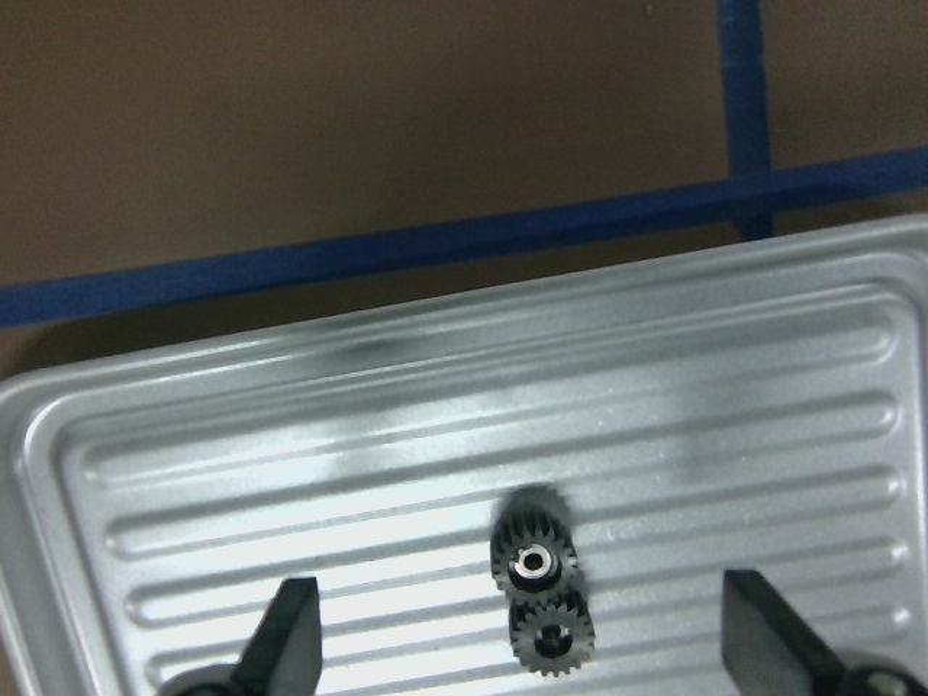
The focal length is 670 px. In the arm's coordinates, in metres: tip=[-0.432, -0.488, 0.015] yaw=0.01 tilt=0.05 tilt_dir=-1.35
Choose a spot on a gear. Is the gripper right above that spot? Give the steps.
Gear: pixel (553, 637)
Going straight down, the gripper lands at: (514, 570)
Gap right in the image ~ 0.010 m
Gap up in the image ~ -0.019 m
Image right, in the arm's axes = (cos(yaw), sin(yaw)) = (cos(0.01), sin(0.01)) = (1.000, 0.010)
Image up, in the arm's axes = (-sin(yaw), cos(yaw)) = (-0.010, 1.000)
Move = gap right * image right + gap up * image up = 0.010 * (1.000, 0.010) + (-0.019) * (-0.010, 1.000) = (0.010, -0.019) m
Goal = tip + move = (-0.432, -0.488) + (0.010, -0.019) = (-0.422, -0.507) m
Length of the move = sqrt(0.010**2 + (-0.019)**2) = 0.021 m
Lined up (within 0.02 m)? 0.021 >= 0.02, so no
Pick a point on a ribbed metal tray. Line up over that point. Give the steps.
Ribbed metal tray: pixel (717, 402)
Going straight down, the gripper lands at: (514, 570)
Gap right in the image ~ 0.053 m
Gap up in the image ~ 0.042 m
Image right, in the arm's axes = (cos(yaw), sin(yaw)) = (cos(0.01), sin(0.01)) = (1.000, 0.010)
Image up, in the arm's axes = (-sin(yaw), cos(yaw)) = (-0.010, 1.000)
Move = gap right * image right + gap up * image up = 0.053 * (1.000, 0.010) + 0.042 * (-0.010, 1.000) = (0.053, 0.043) m
Goal = tip + move = (-0.432, -0.488) + (0.053, 0.043) = (-0.379, -0.445) m
Length of the move = sqrt(0.053**2 + 0.043**2) = 0.068 m
Lined up to begin with (within 0.02 m)? 0.068 >= 0.02, so no
